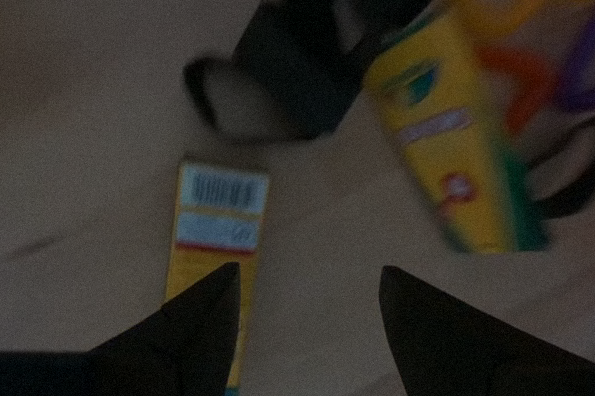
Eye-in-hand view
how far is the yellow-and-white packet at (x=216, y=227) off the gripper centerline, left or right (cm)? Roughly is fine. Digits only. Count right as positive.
-3

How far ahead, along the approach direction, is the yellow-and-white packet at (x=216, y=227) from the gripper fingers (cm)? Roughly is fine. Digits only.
6

